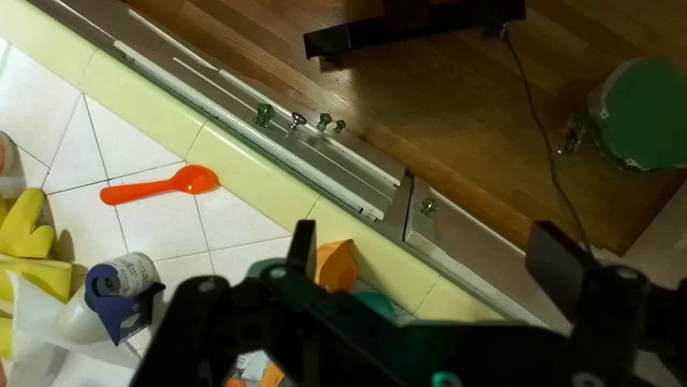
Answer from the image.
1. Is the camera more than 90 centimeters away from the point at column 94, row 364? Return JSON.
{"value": false}
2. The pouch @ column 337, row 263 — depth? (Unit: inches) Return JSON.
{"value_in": 15}
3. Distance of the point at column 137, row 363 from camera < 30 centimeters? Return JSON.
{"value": false}
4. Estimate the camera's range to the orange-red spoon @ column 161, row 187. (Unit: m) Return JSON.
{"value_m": 0.46}
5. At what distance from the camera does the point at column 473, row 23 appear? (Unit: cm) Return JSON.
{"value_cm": 112}
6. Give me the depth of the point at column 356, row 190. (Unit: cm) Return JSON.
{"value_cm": 52}
